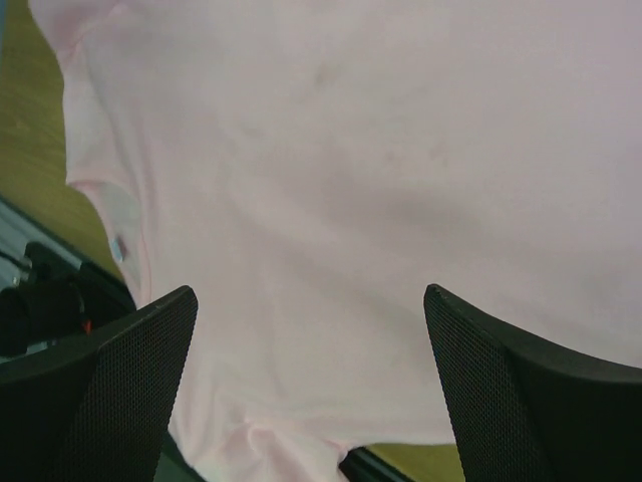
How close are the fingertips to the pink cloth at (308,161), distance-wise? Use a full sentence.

The distance separating the pink cloth from the fingertips is 17.1 cm.

